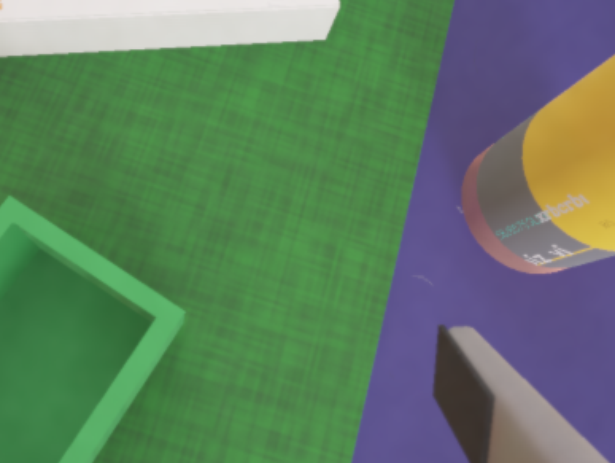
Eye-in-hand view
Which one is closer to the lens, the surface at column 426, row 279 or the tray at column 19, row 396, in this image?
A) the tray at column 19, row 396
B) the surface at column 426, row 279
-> A
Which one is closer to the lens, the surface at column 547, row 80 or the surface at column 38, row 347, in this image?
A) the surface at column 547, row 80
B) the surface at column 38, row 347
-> B
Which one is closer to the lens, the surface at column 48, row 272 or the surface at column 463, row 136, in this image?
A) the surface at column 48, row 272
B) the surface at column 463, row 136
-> A
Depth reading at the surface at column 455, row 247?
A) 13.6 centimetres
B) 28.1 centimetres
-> B
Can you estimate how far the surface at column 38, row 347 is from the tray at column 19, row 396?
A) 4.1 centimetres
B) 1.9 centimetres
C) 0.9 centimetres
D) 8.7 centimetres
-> B
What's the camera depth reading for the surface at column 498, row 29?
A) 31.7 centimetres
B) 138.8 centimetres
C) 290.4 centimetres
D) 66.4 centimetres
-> A
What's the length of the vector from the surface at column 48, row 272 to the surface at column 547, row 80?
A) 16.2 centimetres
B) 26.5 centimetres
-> B
